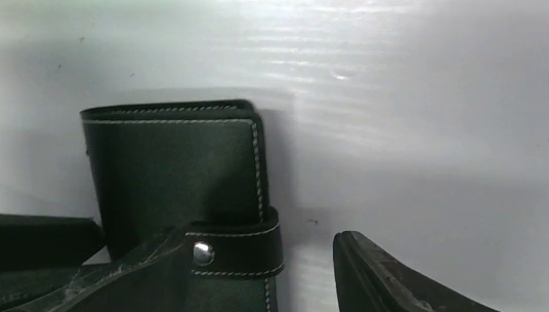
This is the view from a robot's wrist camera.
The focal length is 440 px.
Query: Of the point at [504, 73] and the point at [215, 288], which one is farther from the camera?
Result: the point at [215, 288]
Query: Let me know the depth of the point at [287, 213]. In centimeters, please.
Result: 17.6 cm
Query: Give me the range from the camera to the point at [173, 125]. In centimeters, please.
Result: 16.0 cm
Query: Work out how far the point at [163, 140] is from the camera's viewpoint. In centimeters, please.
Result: 16.3 cm
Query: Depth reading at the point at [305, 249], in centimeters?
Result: 17.8 cm
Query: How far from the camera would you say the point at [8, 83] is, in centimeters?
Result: 20.1 cm
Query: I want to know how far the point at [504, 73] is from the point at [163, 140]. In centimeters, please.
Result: 11.7 cm
